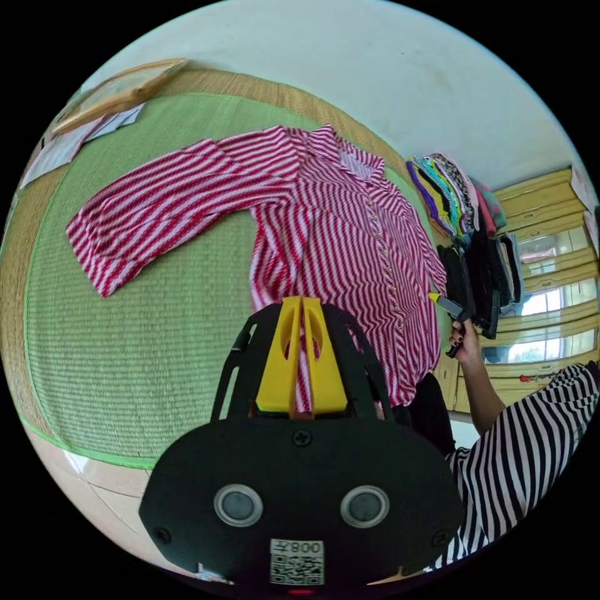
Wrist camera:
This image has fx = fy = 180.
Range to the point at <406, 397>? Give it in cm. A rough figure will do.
Its depth is about 30 cm.
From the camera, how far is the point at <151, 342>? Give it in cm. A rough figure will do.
Maybe 15 cm.
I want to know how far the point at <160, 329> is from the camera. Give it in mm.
160 mm, roughly.
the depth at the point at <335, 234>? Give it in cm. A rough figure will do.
Depth: 30 cm.
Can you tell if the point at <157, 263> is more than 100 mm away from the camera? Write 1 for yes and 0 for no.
1
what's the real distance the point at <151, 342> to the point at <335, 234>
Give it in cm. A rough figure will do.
Best guess: 33 cm.
